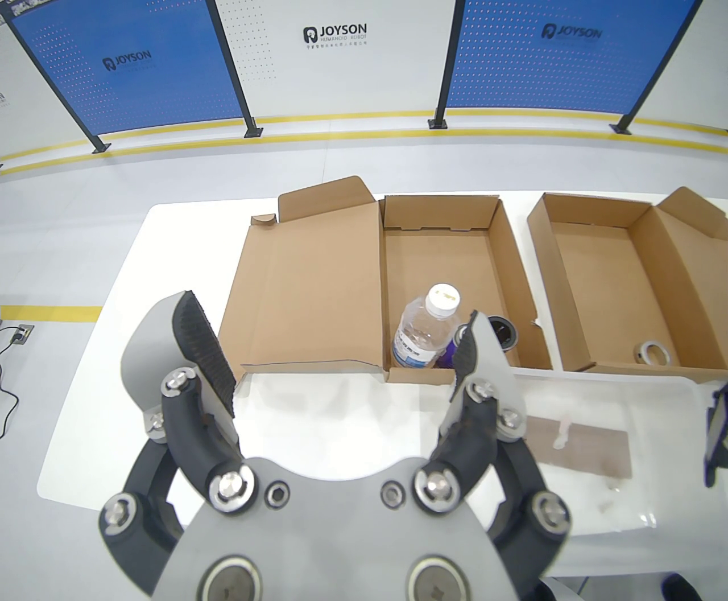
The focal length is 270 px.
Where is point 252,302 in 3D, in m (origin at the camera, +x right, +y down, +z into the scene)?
(-0.158, -0.002, 0.468)

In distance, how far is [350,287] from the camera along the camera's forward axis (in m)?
0.424

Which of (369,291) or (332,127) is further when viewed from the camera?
(332,127)

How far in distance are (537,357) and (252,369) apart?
397mm

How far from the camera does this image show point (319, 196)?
502 millimetres

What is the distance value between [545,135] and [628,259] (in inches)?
83.42

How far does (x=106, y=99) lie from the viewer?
2017mm

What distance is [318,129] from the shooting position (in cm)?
214.6

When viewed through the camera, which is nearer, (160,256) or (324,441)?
(324,441)

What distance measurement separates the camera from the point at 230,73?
188.5 centimetres

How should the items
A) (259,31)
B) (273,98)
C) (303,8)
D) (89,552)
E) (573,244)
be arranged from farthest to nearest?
(273,98)
(259,31)
(303,8)
(89,552)
(573,244)

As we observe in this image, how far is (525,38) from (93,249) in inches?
122.49

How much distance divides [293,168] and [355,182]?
1694mm

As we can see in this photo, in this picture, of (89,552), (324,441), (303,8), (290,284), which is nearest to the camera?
(324,441)

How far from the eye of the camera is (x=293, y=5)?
153.8cm

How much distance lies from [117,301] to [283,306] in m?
0.346

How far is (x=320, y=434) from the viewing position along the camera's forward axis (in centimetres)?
38.1

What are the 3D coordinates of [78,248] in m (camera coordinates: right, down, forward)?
(-1.764, -0.367, 1.702)

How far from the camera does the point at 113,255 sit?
1.648m

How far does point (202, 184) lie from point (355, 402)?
210.4cm

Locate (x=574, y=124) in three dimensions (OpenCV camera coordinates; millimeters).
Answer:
(1810, -1405, 1993)

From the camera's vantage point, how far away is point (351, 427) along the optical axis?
0.382 meters
